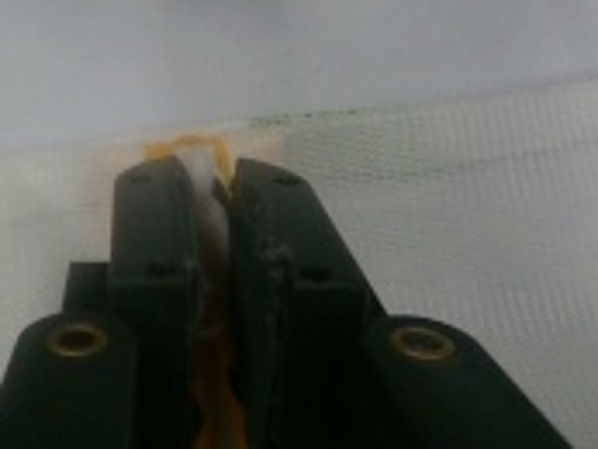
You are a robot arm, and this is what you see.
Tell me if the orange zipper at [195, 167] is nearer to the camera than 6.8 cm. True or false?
False.
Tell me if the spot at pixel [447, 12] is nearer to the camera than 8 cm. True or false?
False.
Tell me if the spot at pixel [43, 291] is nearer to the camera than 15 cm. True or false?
True.
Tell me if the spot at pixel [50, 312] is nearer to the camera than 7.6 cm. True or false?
False.
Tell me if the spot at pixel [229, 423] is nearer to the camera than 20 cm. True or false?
True.
